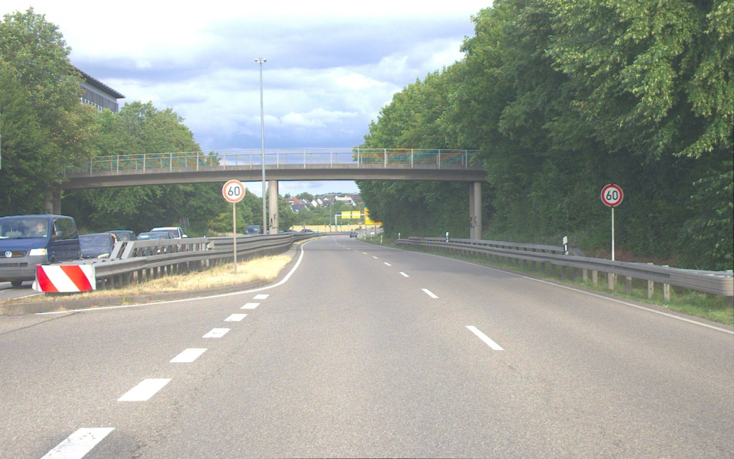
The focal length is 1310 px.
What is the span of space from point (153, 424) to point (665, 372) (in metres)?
6.09

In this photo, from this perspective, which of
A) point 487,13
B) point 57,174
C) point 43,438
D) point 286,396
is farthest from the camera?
point 57,174

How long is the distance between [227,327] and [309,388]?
22.1 ft

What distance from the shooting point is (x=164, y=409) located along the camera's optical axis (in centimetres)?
1067

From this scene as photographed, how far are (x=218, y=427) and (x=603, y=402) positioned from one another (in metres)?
3.47

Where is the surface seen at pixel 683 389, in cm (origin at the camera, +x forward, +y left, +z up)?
(1210, -295, -151)

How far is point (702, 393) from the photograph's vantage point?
11950mm

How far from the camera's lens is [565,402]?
11.2 meters

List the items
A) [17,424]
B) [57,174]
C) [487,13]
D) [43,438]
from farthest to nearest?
1. [57,174]
2. [487,13]
3. [17,424]
4. [43,438]

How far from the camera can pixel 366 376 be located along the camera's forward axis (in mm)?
12906

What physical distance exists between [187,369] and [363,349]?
282cm

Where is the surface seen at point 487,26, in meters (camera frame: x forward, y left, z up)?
(73.24, -6.86, 11.01)

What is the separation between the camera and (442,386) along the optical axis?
39.9 feet

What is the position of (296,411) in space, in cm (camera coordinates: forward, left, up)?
(1057, 55, -149)

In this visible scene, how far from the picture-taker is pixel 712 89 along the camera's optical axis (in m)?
27.0

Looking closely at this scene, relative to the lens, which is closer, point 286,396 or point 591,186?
point 286,396

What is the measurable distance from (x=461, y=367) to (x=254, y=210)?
21.4 m

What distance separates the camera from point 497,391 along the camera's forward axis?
1193 centimetres

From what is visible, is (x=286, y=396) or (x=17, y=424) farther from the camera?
(x=286, y=396)

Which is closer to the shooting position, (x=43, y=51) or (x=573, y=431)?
(x=573, y=431)

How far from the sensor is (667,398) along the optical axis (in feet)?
38.0

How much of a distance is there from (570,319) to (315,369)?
8344 millimetres

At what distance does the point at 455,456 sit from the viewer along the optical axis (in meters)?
8.56
